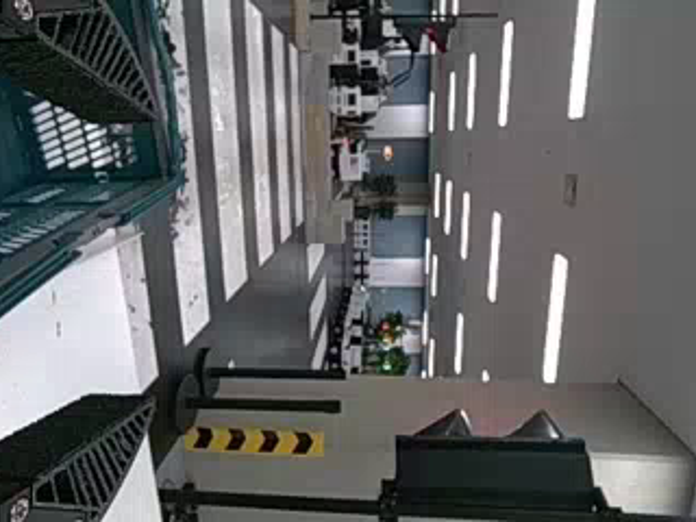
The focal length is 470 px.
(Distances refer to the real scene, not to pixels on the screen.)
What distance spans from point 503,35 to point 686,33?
4.051m

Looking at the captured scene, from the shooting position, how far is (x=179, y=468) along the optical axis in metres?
2.574

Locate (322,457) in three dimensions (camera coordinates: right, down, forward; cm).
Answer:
(-13.9, 108.5, 259.1)

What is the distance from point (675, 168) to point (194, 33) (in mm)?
2817

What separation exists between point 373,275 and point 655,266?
938.7 cm

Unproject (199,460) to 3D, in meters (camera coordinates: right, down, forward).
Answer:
(-0.852, 1.139, 2.663)

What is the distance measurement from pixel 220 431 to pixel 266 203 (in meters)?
2.377

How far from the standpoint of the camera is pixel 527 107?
5253mm

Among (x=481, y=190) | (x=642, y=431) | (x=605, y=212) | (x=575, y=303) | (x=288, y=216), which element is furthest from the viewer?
(x=481, y=190)

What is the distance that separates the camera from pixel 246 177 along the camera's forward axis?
3811mm

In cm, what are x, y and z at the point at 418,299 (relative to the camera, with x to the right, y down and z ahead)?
(178.5, 96.9, 1207.6)

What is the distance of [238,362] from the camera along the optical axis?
3.623 metres

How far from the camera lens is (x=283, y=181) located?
17.311ft

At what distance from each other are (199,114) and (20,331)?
2597mm

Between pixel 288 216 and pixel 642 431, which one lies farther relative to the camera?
pixel 288 216

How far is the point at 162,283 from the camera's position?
236.7 centimetres

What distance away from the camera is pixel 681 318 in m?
2.541

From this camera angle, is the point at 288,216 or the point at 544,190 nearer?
the point at 544,190

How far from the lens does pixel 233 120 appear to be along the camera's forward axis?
346.4 centimetres

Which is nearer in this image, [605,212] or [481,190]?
[605,212]

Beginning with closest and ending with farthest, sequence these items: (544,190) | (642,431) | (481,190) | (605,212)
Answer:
(642,431) < (605,212) < (544,190) < (481,190)

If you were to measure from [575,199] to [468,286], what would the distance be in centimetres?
462.1

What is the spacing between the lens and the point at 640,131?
2958 millimetres
